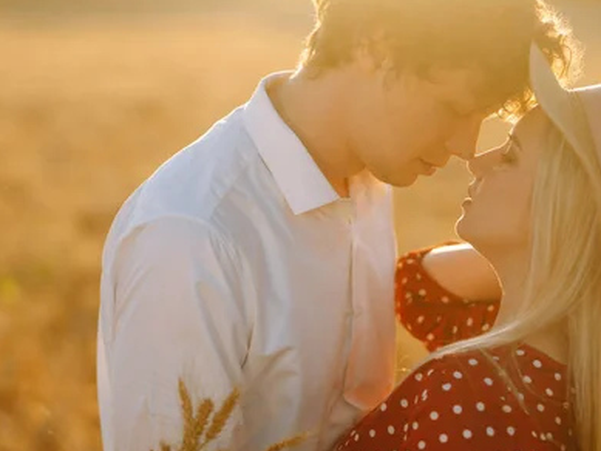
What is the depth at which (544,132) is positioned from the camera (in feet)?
7.51

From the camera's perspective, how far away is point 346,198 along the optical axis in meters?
2.58

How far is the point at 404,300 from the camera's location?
2912mm

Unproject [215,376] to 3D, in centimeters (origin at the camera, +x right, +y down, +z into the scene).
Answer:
(-17, 31, 222)

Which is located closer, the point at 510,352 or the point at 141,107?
the point at 510,352

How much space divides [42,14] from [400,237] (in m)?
25.8

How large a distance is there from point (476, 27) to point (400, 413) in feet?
2.84

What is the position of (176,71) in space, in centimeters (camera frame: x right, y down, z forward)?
(-210, -261, 1847)

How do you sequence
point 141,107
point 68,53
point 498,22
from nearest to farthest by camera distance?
point 498,22, point 141,107, point 68,53

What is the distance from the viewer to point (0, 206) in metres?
8.00

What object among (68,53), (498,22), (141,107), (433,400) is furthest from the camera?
(68,53)

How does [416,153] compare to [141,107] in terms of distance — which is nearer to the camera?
[416,153]

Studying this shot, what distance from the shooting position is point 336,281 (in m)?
2.57

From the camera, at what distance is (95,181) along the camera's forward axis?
30.0 ft

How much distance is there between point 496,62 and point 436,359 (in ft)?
2.30

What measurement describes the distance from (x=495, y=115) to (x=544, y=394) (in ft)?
2.46

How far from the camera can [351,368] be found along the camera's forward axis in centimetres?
262

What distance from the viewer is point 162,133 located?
12.0 meters

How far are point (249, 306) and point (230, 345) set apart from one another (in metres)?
0.11

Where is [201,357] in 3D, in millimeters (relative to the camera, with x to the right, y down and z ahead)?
(-200, 268, 2192)

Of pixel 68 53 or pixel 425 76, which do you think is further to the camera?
pixel 68 53

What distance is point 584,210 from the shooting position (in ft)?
7.30

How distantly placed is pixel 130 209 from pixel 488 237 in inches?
30.4
